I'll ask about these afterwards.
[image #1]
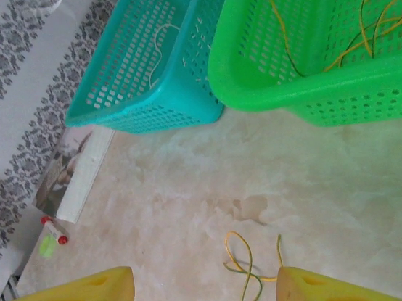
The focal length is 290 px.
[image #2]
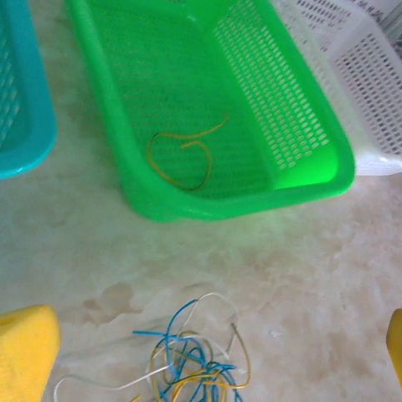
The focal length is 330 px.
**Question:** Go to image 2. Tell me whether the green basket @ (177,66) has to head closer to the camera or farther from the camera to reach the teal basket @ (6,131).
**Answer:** closer

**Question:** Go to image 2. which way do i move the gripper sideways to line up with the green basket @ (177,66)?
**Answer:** left

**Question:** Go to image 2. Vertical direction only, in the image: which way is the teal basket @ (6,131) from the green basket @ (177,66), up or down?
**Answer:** down

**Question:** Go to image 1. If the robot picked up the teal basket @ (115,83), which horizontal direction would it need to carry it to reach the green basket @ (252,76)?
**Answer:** right

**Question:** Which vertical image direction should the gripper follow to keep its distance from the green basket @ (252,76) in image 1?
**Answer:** down

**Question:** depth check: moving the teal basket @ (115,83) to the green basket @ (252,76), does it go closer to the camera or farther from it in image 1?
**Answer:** closer

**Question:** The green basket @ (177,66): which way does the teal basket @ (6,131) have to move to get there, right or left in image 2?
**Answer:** right

